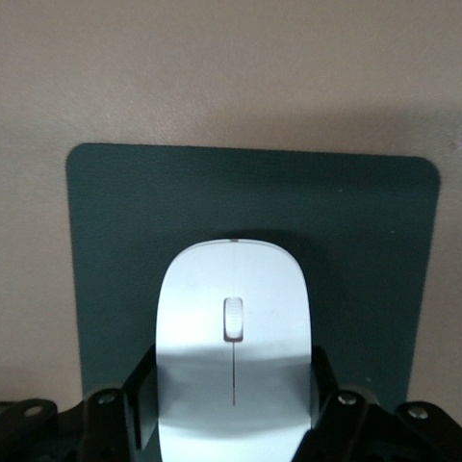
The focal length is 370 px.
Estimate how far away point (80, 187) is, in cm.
16.9
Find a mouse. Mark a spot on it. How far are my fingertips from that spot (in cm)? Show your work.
Where the fingertips would meet: pixel (236, 376), depth ≈ 16.4 cm
Mouse: pixel (234, 344), depth ≈ 14.2 cm
Ahead = object depth - fingertip depth = 14.2 - 16.4 = -2.2 cm
Right of the fingertips ≈ 0.1 cm
Down from the fingertips ≈ -2.1 cm
Straight-line distance = √(ahead² + right² + down²) = √((-2.2)² + 0.1² + (-2.1)²) = 3.0 cm
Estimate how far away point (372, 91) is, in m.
0.157
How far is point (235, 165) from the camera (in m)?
0.165
